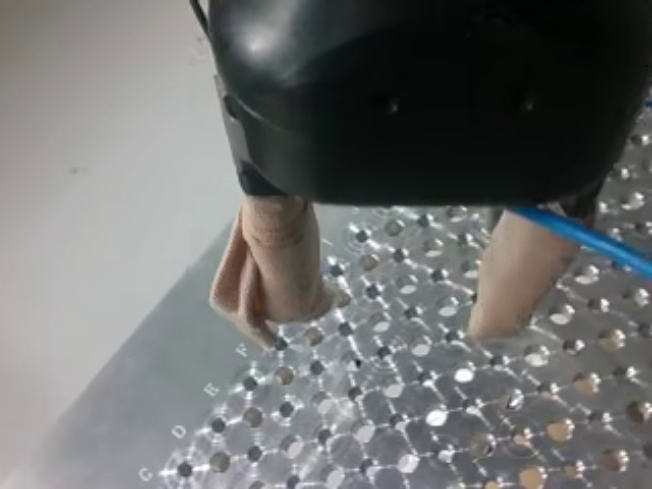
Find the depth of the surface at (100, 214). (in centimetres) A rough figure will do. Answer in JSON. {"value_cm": 125}
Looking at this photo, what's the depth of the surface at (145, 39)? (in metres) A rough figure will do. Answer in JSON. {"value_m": 1.47}
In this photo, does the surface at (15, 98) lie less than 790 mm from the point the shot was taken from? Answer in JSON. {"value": false}
